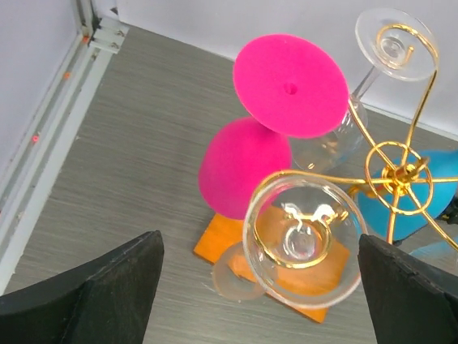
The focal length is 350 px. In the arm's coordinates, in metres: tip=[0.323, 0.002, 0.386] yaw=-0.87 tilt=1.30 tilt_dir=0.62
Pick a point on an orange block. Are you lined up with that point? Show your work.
Orange block: pixel (314, 280)
Where the gripper would land if it went straight down: (245, 252)
Gap right in the picture ~ 0.037 m
Gap up in the picture ~ -0.010 m
Picture right, in the arm's axes = (cos(yaw), sin(yaw)) = (cos(-0.87), sin(-0.87)) = (0.645, -0.764)
Picture up, in the arm's axes = (-sin(yaw), cos(yaw)) = (0.764, 0.645)
Move = gap right * picture right + gap up * picture up = 0.037 * (0.645, -0.764) + (-0.010) * (0.764, 0.645) = (0.016, -0.035) m
Goal = tip + move = (0.323, 0.002) + (0.016, -0.035) = (0.339, -0.033) m
Length of the move = sqrt(0.016**2 + (-0.035)**2) = 0.038 m
Lined up (within 0.02 m)? 0.038 >= 0.02, so no
